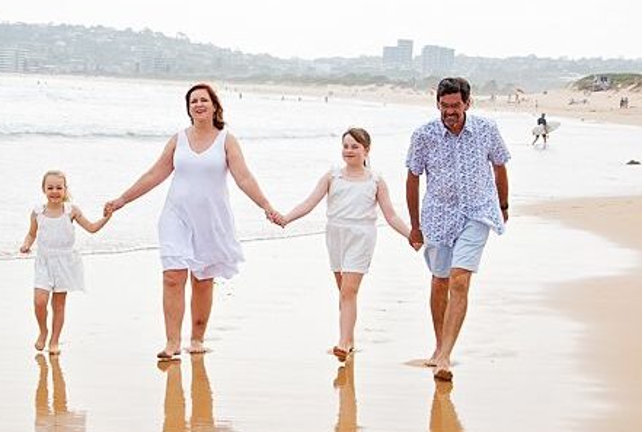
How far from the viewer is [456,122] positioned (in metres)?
7.58

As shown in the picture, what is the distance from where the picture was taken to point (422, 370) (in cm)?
739

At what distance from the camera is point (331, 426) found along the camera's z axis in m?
6.03

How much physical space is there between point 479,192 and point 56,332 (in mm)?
2448

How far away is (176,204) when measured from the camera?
7996mm

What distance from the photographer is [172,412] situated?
6.23 m

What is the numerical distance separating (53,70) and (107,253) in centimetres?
5093

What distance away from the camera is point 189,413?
6215 mm

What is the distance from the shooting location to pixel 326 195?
28.2 feet

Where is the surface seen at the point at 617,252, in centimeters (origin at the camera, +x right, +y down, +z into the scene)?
(272, 34, 1309)

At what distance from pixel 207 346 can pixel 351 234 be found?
113 cm

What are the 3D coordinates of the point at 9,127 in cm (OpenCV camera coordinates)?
(-790, -227, 3491)

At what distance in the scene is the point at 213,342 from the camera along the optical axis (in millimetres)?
8050

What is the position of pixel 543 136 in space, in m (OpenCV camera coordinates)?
(6.00, -2.15, 38.60)

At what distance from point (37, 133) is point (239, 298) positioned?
2523cm

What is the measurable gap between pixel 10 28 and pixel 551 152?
2780cm

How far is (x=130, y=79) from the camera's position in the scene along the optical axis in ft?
205
